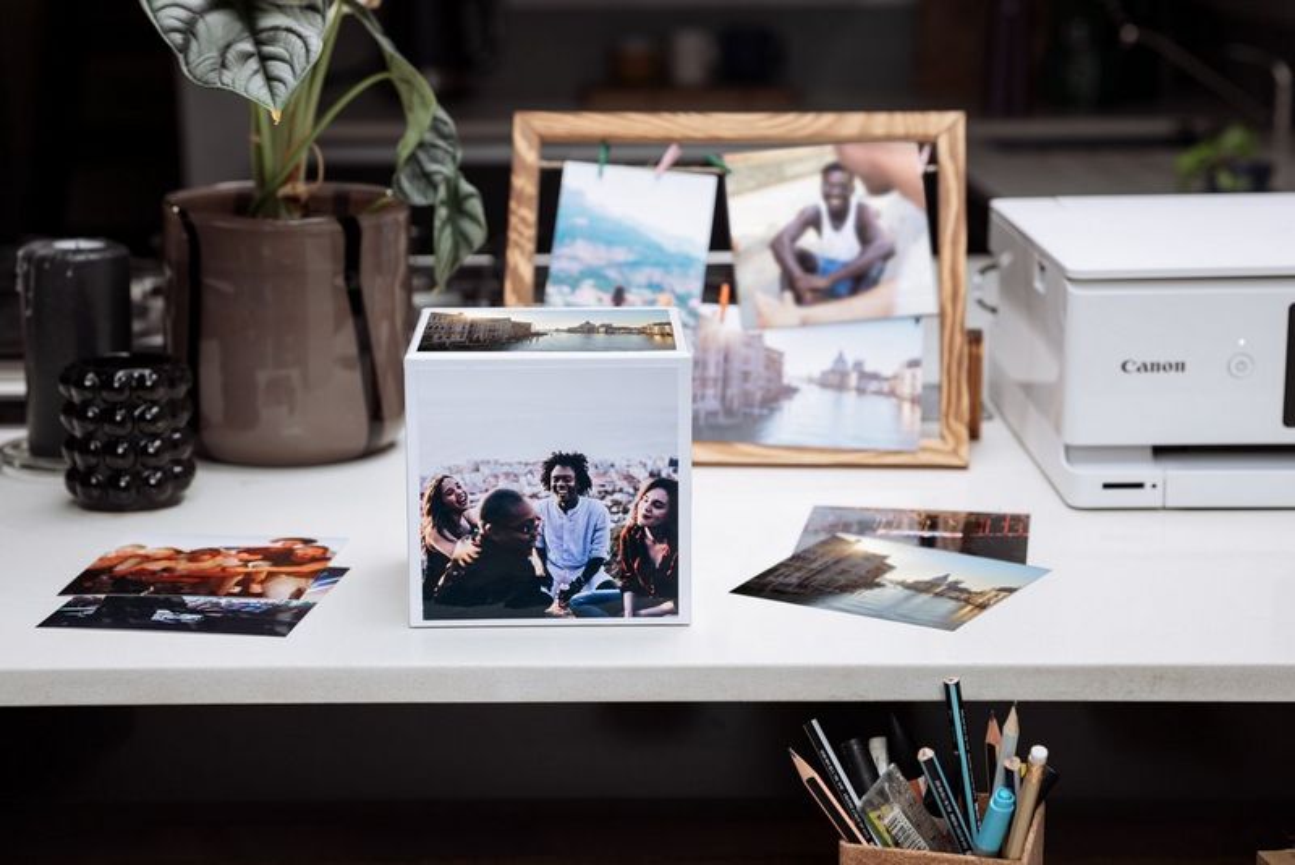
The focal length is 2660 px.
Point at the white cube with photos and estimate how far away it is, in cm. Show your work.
Location: (547, 468)
Edges: (547, 310), (551, 624)
Apparent size = √((551 − 547)² + (624 − 310)²) = 314 px
Real size ≈ 15.8 cm
Depth = focal length × real size / apparent size = 2660 × 15.8 / 314 = 133.8 cm
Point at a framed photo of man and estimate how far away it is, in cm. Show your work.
Location: (808, 277)
Edges: (520, 112), (967, 410)
Apparent size = √((967 − 520)² + (410 − 112)²) = 537 px
Real size ≈ 32.5 cm
Depth = focal length × real size / apparent size = 2660 × 32.5 / 537 = 161.0 cm
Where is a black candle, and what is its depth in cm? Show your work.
Location: (68, 321)
Edges: (34, 455), (88, 240)
Apparent size = √((88 − 34)² + (455 − 240)²) = 222 px
Real size ≈ 13.3 cm
Depth = focal length × real size / apparent size = 2660 × 13.3 / 222 = 159.4 cm
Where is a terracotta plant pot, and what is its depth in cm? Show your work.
Location: (290, 323)
Edges: (248, 183), (322, 462)
Apparent size = √((322 − 248)² + (462 − 183)²) = 289 px
Real size ≈ 17.1 cm
Depth = focal length × real size / apparent size = 2660 × 17.1 / 289 = 157.4 cm
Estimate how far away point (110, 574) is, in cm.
141.5
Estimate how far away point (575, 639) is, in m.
1.339
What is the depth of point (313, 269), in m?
1.562
